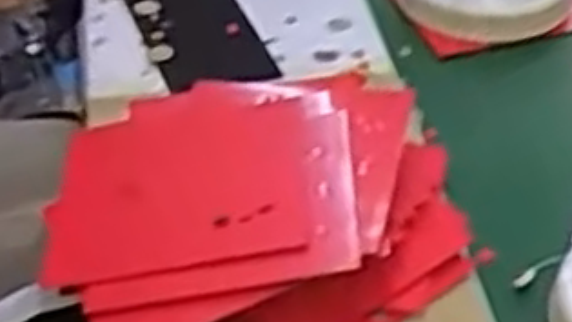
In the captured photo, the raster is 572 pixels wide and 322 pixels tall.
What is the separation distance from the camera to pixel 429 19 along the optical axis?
4.734 feet

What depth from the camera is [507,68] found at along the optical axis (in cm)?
144.2

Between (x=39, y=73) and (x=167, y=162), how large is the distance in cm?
63.1

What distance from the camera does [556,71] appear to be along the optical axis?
1440 millimetres

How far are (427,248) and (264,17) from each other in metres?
0.504

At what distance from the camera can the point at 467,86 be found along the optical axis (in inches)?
56.60

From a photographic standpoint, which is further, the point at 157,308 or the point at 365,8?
the point at 365,8

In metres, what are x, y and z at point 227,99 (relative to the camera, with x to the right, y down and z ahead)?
(-0.057, -0.061, 1.205)

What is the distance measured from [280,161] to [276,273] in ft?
0.431

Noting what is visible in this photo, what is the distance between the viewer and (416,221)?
109.6cm

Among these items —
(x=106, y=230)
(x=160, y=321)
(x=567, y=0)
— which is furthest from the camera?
(x=567, y=0)

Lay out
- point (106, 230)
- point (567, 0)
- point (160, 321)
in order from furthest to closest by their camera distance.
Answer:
1. point (567, 0)
2. point (106, 230)
3. point (160, 321)

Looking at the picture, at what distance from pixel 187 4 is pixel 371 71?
0.280 m

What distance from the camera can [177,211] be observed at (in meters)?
1.071

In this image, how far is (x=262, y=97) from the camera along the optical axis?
1.184 metres

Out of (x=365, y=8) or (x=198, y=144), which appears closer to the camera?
(x=198, y=144)

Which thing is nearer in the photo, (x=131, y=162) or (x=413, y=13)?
(x=131, y=162)

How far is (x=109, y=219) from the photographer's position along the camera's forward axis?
109.1 centimetres

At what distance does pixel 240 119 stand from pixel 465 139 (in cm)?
37.2

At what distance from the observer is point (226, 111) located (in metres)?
1.182

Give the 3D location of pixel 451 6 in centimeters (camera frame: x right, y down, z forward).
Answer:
(19.6, -18.3, 142.7)

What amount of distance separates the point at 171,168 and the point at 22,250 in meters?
0.279

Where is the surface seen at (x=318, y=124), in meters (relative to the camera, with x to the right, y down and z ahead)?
(0.030, -0.033, 1.103)
